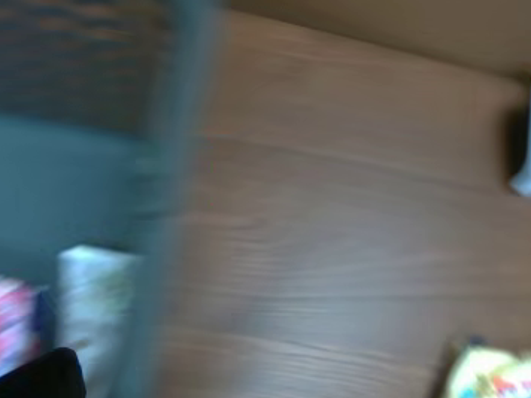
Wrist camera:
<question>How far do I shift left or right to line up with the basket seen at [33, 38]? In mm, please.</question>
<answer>214 millimeters to the left or so.</answer>
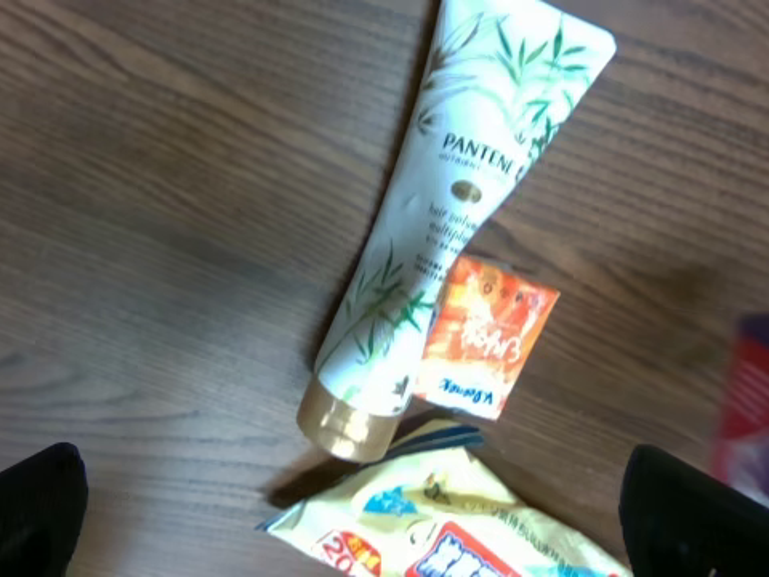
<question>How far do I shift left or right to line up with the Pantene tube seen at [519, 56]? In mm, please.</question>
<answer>70 millimeters to the right or so.</answer>
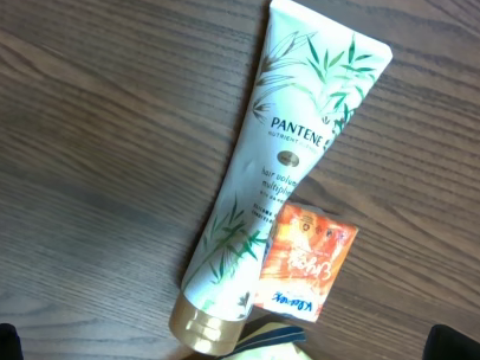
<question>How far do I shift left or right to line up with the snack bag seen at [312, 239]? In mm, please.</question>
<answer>63 millimeters to the right or so.</answer>
